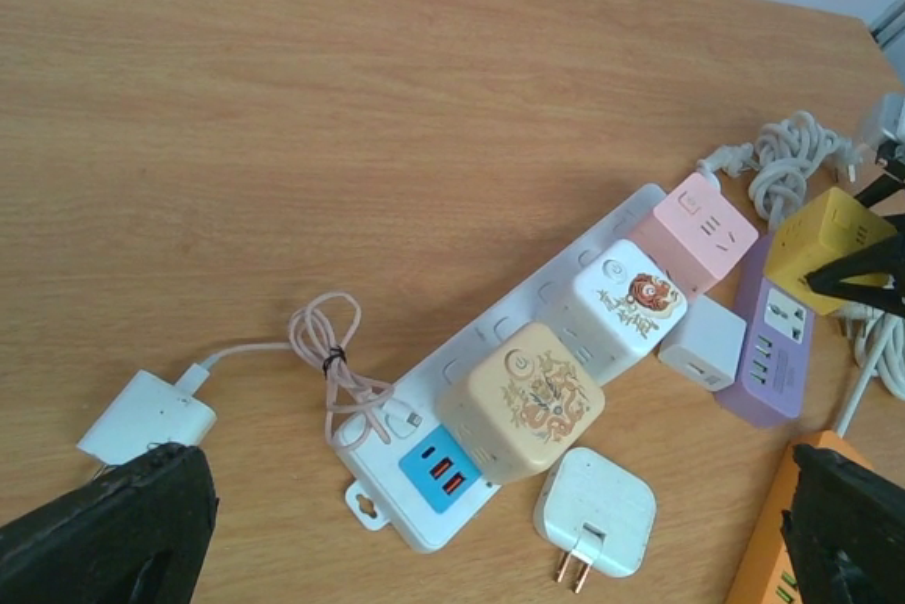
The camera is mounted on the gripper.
Q: How distant is the purple power strip at (766, 393) from the gripper fingertips?
A: 36.6 cm
Q: Distance the end effector must still advance to come level with the white power strip at (383, 496)?
A: 14.8 cm
Q: from the fingertips, is the beige cube at (525, 402) under 9 cm away
Answer yes or no.
A: No
Q: wrist cam: the white adapter at (596, 510) above or below the jaws' center line, how far
A: 20.4 cm down
Q: If we only count the gripper's forward direction, how far is the white adapter at (596, 510) from the fingertips?
A: 18.0 cm
